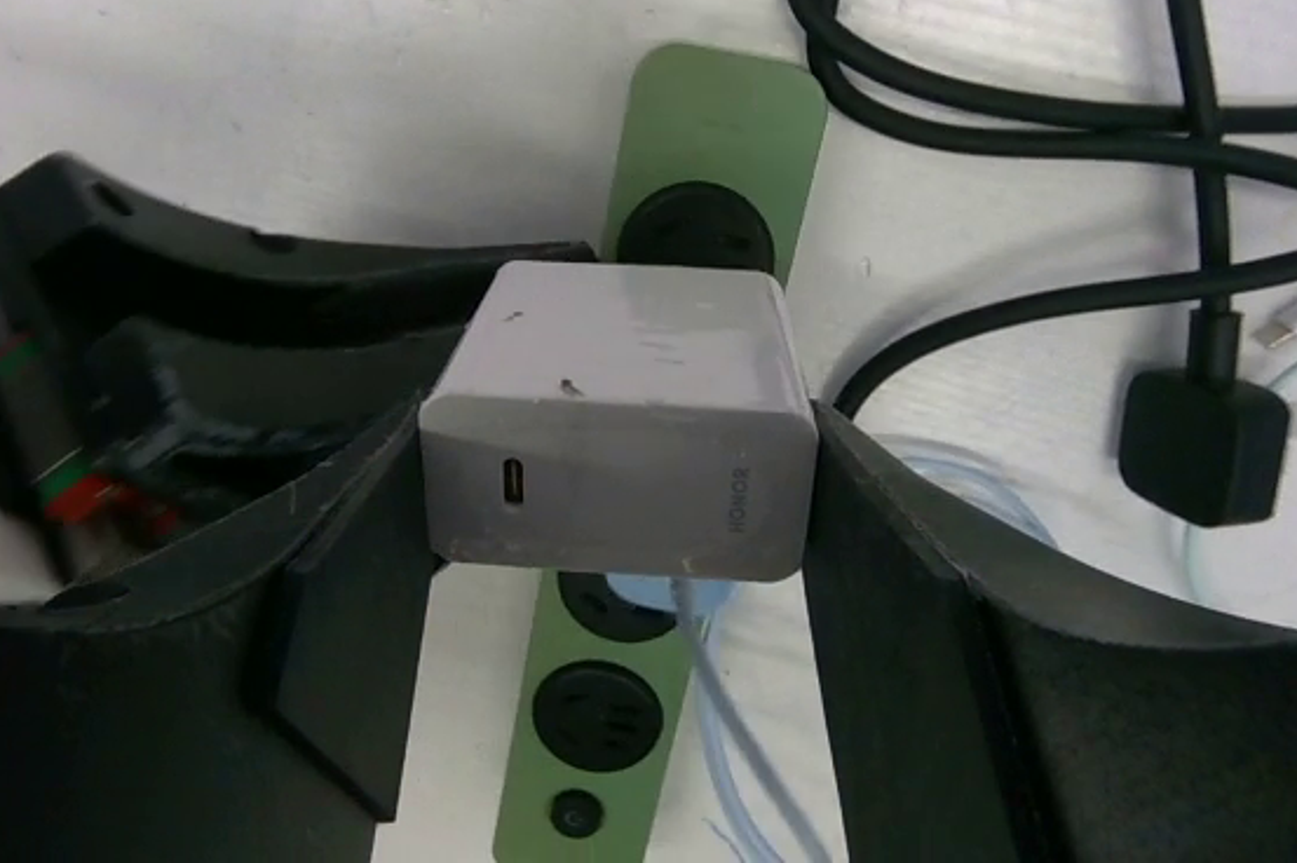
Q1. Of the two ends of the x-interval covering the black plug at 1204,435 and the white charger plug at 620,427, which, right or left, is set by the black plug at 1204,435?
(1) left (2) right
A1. (2) right

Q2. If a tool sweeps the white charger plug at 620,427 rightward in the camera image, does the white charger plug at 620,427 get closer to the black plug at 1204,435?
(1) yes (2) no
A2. (1) yes

